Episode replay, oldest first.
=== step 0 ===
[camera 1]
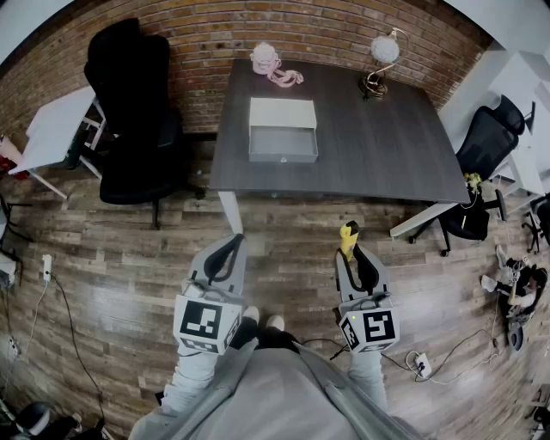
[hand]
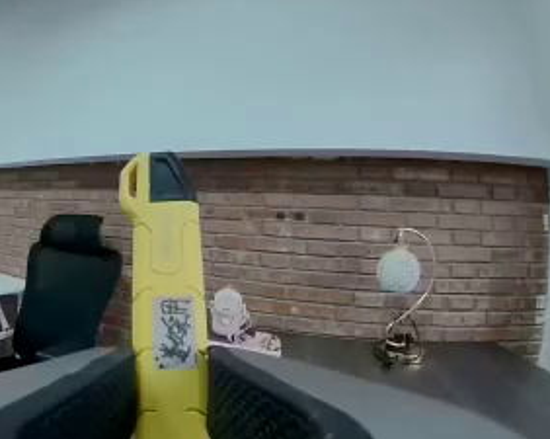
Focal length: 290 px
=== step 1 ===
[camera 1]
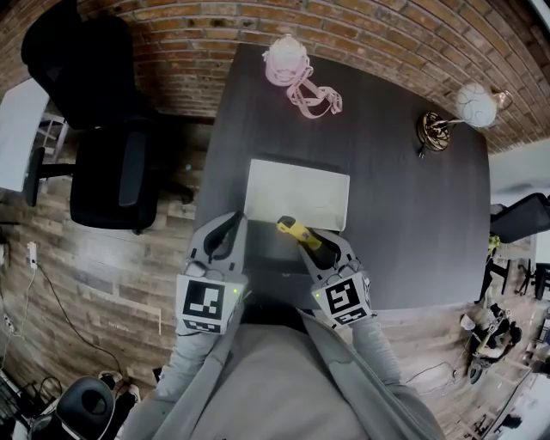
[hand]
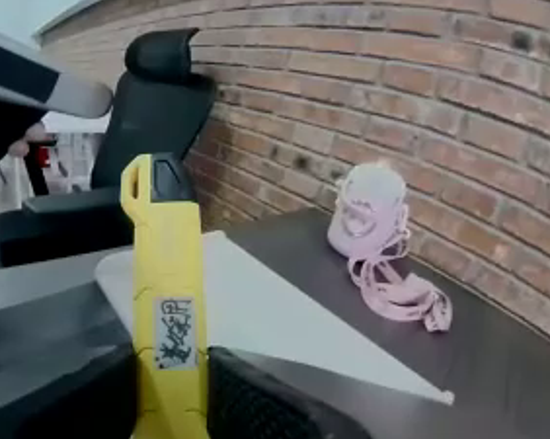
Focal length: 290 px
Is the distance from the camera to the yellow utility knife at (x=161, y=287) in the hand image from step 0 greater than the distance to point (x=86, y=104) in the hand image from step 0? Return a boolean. False
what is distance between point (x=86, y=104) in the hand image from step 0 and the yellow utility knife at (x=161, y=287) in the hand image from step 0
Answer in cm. 143.7
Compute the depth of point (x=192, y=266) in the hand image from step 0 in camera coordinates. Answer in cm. 10.8
